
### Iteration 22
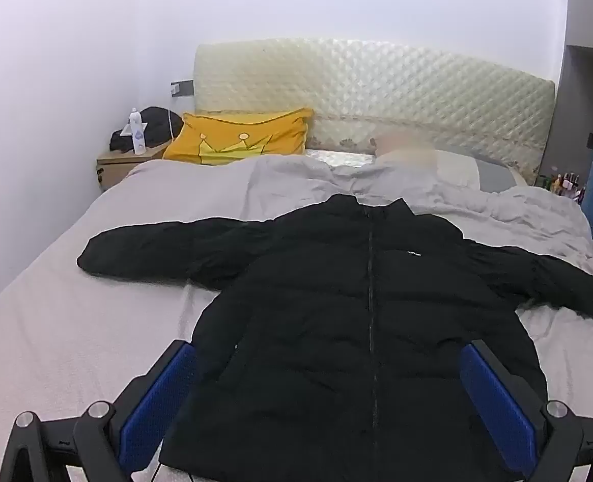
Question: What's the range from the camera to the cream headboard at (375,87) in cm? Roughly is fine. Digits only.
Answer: 126


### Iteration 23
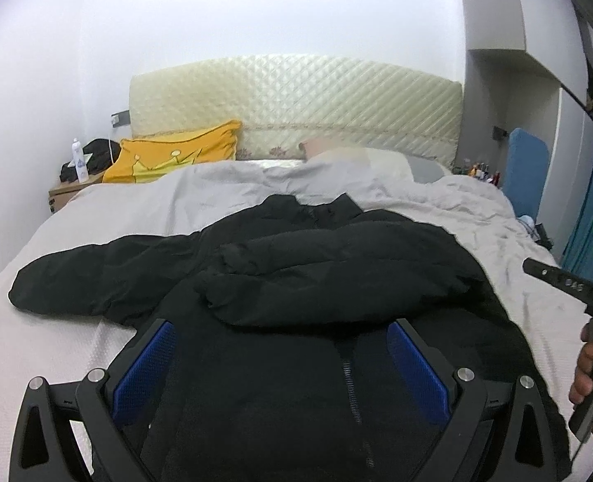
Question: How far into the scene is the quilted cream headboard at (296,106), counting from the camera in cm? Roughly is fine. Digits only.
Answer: 107

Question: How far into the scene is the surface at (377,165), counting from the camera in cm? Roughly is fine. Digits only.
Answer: 88

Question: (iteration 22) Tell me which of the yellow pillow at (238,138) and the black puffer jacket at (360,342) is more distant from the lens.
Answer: yellow pillow

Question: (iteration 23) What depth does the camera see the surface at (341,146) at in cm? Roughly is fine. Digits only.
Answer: 98


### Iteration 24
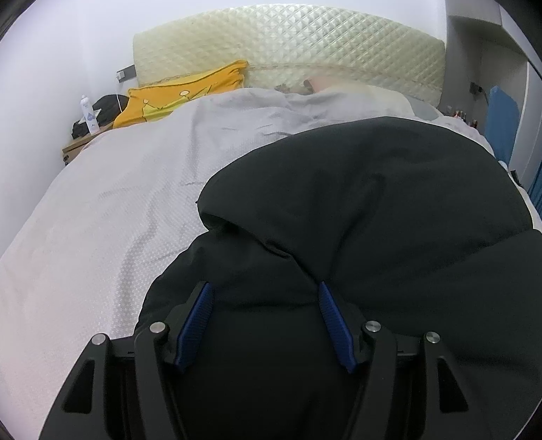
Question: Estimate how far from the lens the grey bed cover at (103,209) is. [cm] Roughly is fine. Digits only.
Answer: 36


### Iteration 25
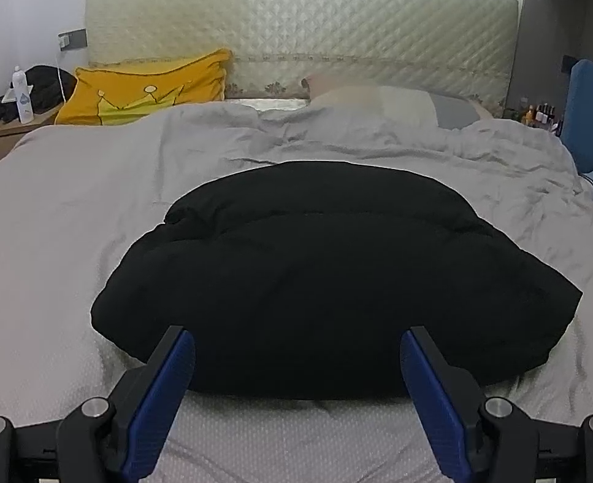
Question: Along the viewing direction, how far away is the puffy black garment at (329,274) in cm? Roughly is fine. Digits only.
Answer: 36

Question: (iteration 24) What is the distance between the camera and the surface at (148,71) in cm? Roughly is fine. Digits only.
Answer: 84

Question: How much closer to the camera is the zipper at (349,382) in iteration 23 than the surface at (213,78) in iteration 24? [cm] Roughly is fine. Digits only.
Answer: 57

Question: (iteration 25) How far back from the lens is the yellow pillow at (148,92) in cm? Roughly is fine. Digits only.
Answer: 119

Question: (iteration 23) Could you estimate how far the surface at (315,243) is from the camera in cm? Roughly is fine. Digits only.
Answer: 32

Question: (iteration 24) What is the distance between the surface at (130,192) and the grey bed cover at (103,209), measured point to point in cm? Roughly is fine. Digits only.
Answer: 8

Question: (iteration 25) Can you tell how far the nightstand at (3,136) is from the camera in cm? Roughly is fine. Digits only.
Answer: 113

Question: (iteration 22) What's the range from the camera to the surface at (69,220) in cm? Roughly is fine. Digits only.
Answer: 127

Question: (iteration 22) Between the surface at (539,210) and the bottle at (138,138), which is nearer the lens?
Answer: surface at (539,210)

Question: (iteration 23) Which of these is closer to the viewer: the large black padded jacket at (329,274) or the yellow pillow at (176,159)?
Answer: large black padded jacket

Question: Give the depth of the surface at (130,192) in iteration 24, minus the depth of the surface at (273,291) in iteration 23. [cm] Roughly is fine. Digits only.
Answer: 11

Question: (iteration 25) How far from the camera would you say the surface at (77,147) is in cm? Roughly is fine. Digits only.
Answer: 90

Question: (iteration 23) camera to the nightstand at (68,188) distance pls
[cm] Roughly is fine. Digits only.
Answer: 86

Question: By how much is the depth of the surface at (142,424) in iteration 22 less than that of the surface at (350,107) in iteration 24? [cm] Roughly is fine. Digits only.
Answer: 51

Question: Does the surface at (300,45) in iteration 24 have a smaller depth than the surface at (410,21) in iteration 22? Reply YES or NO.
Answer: YES.

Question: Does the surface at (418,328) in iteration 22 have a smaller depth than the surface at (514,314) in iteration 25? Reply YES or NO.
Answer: NO.

